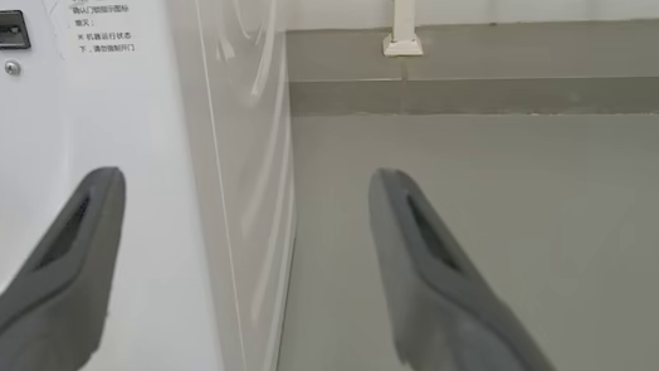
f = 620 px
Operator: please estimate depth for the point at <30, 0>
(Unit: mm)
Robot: 300
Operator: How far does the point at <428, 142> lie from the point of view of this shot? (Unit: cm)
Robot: 112.9
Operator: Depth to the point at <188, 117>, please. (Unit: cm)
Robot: 32.5
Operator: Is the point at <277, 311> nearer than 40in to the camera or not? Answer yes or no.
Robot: Yes
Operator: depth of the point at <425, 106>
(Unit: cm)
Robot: 120.1
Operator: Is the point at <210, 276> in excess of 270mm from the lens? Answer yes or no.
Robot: Yes
